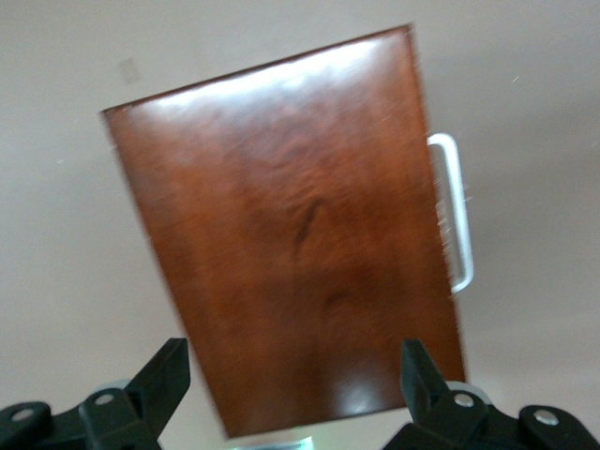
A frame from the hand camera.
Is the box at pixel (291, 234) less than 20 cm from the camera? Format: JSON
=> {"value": false}
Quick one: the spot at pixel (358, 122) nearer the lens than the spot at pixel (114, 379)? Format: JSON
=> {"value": true}
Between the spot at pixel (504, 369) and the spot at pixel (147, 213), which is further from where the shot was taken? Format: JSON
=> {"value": "spot at pixel (504, 369)"}
